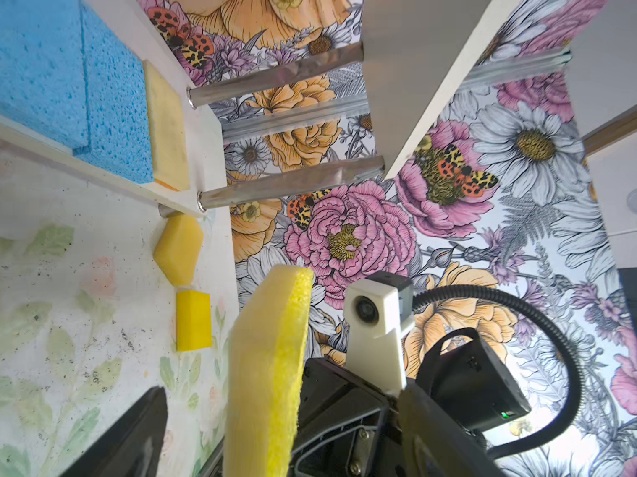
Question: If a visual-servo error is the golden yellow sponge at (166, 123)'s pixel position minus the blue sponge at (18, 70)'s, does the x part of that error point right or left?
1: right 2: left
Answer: 1: right

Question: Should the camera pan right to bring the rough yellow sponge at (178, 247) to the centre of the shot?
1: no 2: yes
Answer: 1: no

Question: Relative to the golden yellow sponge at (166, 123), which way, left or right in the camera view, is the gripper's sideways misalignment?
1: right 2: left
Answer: 1: right

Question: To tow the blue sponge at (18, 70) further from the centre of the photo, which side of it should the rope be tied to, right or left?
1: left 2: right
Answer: 1: left

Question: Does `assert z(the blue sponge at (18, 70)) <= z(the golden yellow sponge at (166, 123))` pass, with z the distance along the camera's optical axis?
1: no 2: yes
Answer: 2: yes

